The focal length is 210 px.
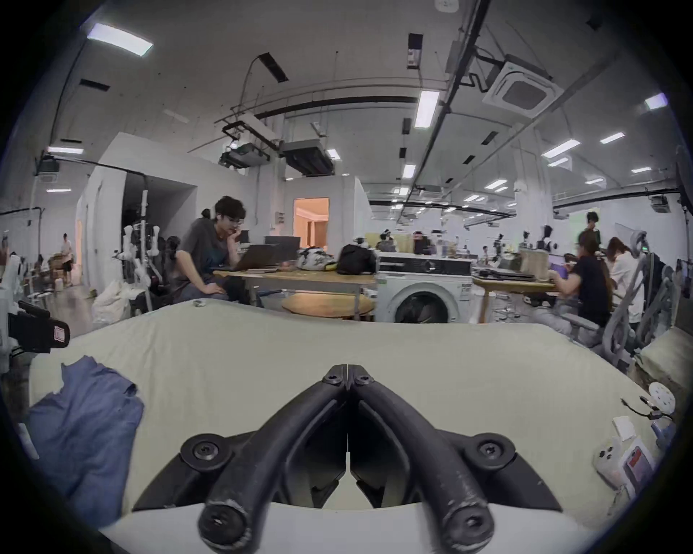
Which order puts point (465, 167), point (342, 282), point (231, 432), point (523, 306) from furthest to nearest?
point (465, 167)
point (523, 306)
point (342, 282)
point (231, 432)

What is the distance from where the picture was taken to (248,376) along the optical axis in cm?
43.1

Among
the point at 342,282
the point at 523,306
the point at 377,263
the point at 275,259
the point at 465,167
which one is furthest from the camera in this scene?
the point at 465,167

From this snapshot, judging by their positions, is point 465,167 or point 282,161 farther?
point 465,167

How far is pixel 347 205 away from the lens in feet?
19.432

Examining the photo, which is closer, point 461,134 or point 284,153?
point 284,153

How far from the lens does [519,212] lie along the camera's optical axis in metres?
4.502

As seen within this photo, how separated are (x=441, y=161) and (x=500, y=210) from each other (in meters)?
3.108

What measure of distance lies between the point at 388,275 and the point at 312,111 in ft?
20.121

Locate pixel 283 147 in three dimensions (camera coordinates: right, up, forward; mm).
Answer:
(-1633, 3347, 4461)

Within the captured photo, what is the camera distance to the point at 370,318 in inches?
49.68

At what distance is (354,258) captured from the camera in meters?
1.129

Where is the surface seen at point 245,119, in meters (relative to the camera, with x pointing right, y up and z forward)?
(-1.948, 3.046, 2.861)

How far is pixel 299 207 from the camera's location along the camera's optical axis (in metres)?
6.330

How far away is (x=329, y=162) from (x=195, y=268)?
5.358 m

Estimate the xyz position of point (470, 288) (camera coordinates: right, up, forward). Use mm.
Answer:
(742, -66, 1081)

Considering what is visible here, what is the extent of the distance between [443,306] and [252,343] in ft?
3.437

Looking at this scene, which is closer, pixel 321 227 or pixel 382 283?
pixel 382 283

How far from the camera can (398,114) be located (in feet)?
15.910

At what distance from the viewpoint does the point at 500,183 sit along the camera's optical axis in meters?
5.341

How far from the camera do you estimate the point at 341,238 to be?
19.912 ft

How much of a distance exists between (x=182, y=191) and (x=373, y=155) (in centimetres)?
675.7

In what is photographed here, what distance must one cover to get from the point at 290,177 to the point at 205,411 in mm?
7006
